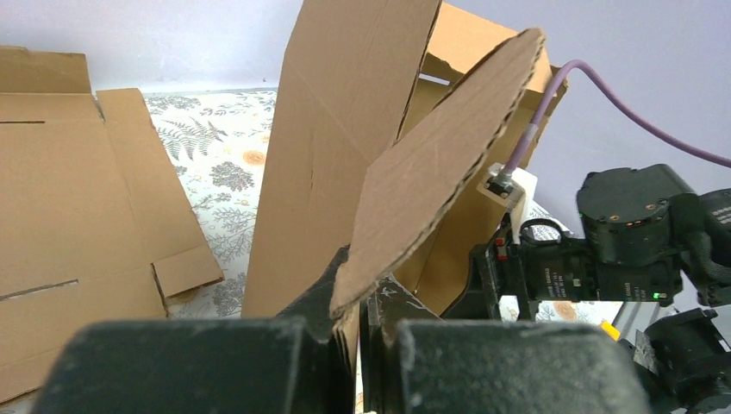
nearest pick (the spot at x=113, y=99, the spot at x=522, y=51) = The spot at x=522, y=51.
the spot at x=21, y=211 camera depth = 37.1 centimetres.
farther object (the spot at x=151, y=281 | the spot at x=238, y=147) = The spot at x=238, y=147.
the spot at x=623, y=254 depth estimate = 27.4 centimetres.
